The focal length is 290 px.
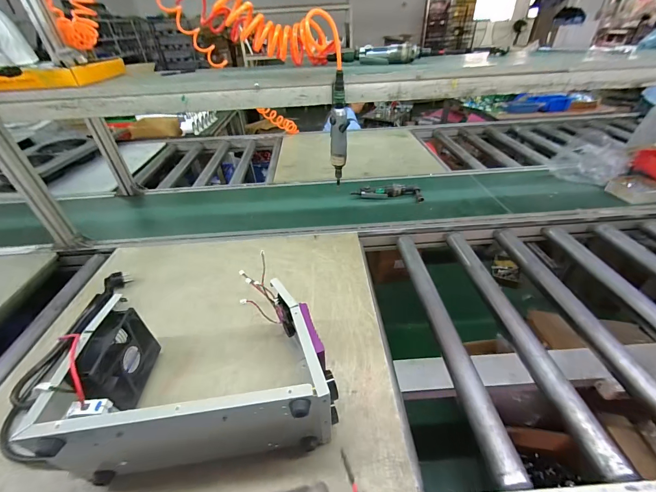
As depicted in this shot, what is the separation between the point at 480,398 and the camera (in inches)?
19.11

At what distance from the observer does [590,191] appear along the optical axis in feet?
3.422

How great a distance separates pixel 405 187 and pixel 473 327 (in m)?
1.024

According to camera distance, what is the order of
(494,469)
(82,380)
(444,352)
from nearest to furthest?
1. (82,380)
2. (494,469)
3. (444,352)

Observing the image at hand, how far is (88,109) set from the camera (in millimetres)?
672

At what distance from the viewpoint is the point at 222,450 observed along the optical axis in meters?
0.421

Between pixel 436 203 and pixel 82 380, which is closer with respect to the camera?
pixel 82 380

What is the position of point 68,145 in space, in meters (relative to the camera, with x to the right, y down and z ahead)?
(-1.357, -0.527, 1.507)

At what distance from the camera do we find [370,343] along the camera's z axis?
1.827 feet

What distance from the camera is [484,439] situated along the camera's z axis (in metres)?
0.443

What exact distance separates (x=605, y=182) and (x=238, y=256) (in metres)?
1.272

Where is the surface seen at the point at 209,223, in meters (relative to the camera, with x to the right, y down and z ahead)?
(-0.477, -0.091, 1.161)

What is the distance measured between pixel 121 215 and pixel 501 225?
1328mm

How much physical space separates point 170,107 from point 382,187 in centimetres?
65.8

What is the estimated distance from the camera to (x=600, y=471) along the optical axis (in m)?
0.417

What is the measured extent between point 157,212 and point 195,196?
0.154m

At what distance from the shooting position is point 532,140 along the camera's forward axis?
154.6 centimetres

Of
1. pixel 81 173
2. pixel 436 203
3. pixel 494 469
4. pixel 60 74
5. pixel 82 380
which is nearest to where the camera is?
pixel 82 380

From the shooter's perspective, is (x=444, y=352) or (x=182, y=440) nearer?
(x=182, y=440)

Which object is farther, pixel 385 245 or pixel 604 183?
pixel 604 183

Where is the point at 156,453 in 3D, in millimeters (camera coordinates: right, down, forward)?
(-247, 299, 416)

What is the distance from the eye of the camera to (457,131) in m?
1.680

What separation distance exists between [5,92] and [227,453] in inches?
34.80
